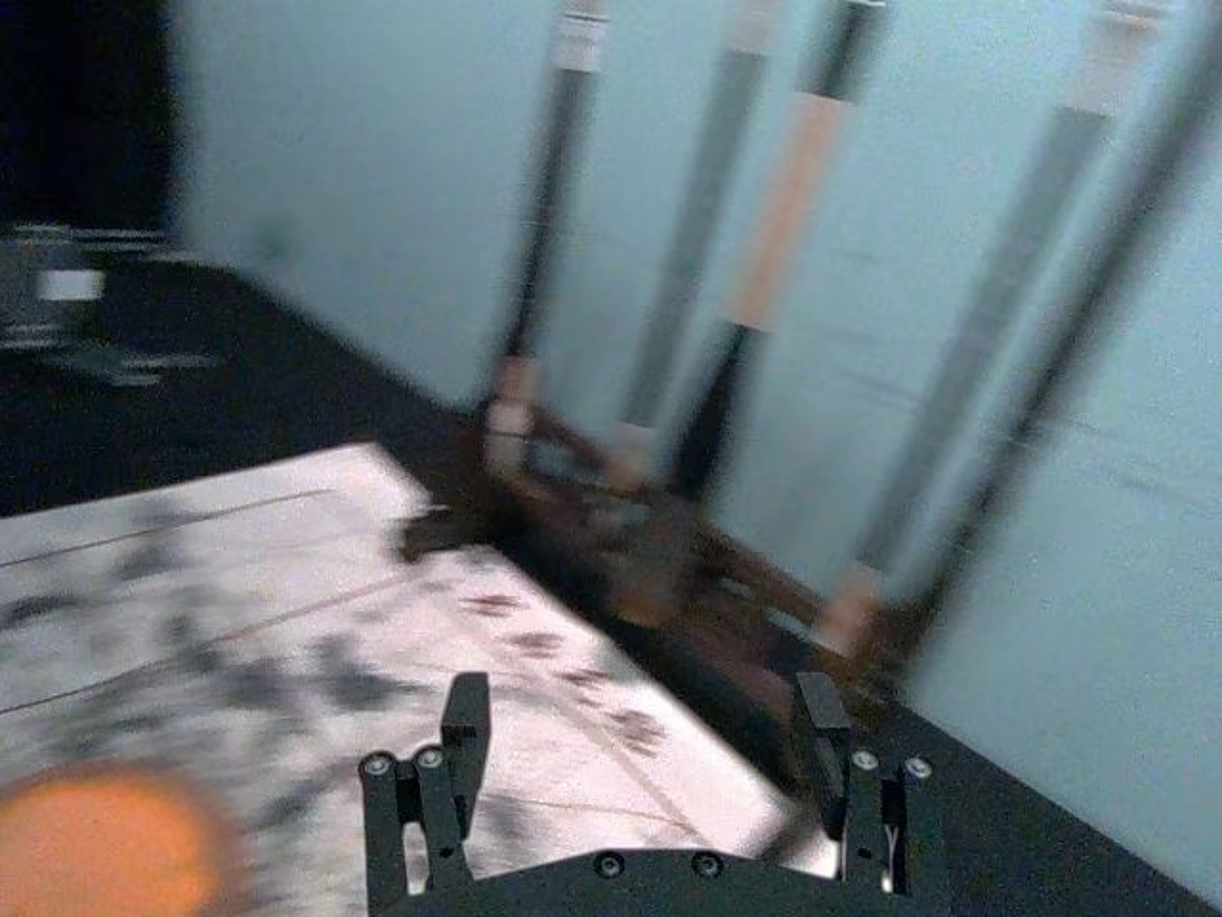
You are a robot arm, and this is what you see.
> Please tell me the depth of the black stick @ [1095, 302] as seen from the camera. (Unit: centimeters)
approx. 21.7 cm
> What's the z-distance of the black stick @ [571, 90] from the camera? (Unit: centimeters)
approx. 33.0 cm
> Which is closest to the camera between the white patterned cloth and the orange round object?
the orange round object
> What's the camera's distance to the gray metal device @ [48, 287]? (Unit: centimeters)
approx. 32.8 cm
